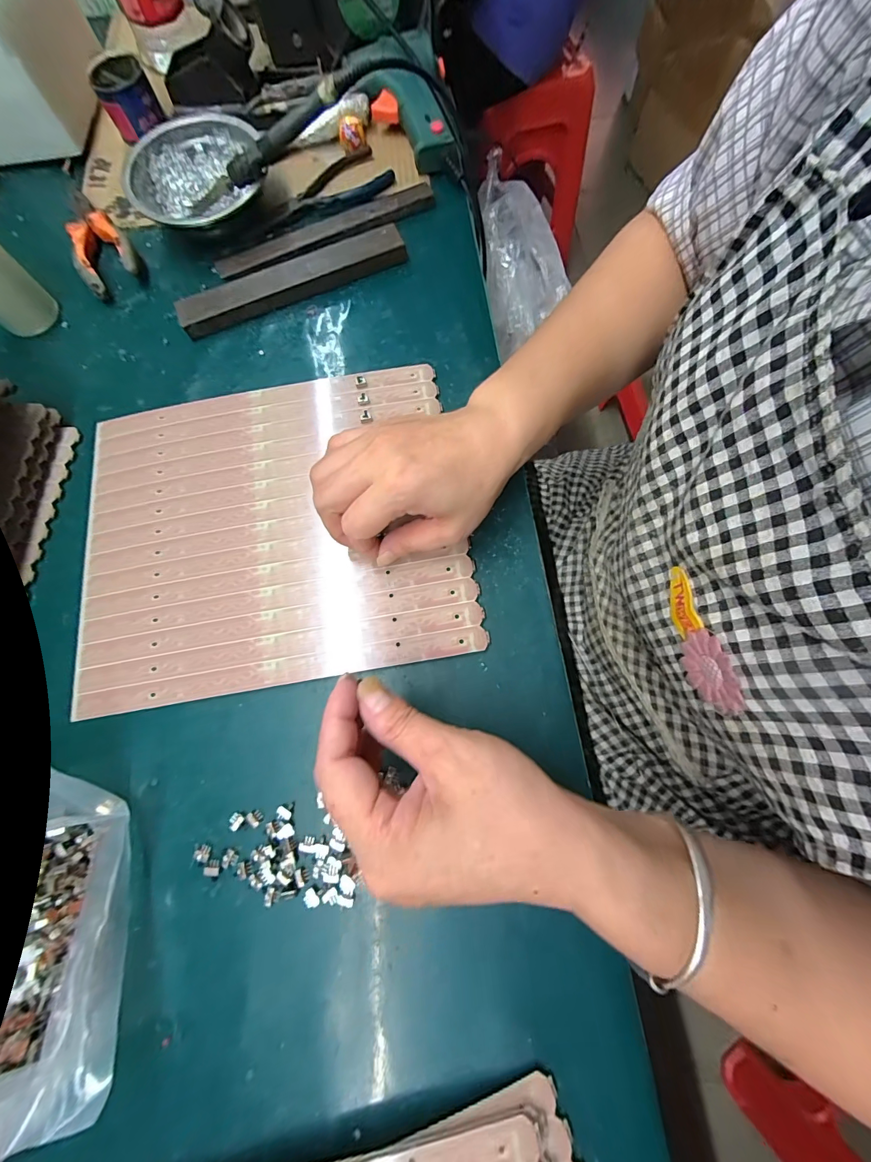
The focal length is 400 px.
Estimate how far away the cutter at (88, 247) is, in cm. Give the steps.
Edges: (73, 192), (138, 276)
Actual span across the line of sight ≈ 9.9 cm
Span in pixels = √((138 - 73)² + (276 - 192)²) = 106 px
Depth = focal length × actual span / span in pixels = 400 × 9.9 / 106 = 37.4 cm
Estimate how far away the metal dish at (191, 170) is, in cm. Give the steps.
Edges: (122, 183), (260, 183)
Actual span across the line of sight ≈ 12.7 cm
Span in pixels = 260 - 122 = 138 px
Depth = focal length × actual span / span in pixels = 400 × 12.7 / 138 = 36.8 cm
